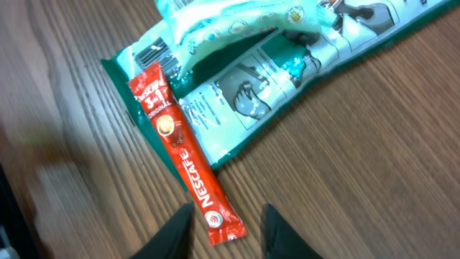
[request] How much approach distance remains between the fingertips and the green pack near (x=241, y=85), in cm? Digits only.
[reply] 10.9
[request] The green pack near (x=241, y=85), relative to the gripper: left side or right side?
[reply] right
